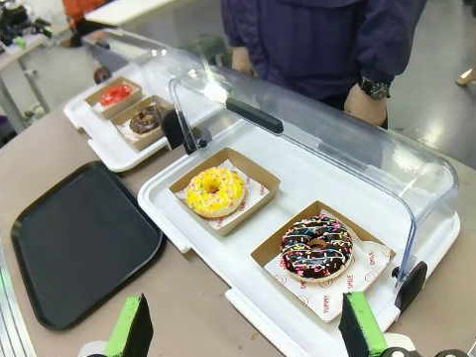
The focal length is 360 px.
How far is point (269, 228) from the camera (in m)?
0.526
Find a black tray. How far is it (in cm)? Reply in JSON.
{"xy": [83, 238], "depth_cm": 58.0}
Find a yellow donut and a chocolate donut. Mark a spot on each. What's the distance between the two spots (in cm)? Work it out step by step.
Yellow donut: pixel (215, 191), depth ~ 56.6 cm
Chocolate donut: pixel (317, 246), depth ~ 44.4 cm
Gap in the image plane ~ 16.0 cm
Depth gap = 56.6 - 44.4 = 12.2 cm
Total distance = sqrt(gap in the image plane**2 + depth gap**2) = sqrt(16.0**2 + 12.2**2) = 20.1 cm
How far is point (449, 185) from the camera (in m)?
0.334
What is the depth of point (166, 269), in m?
0.510
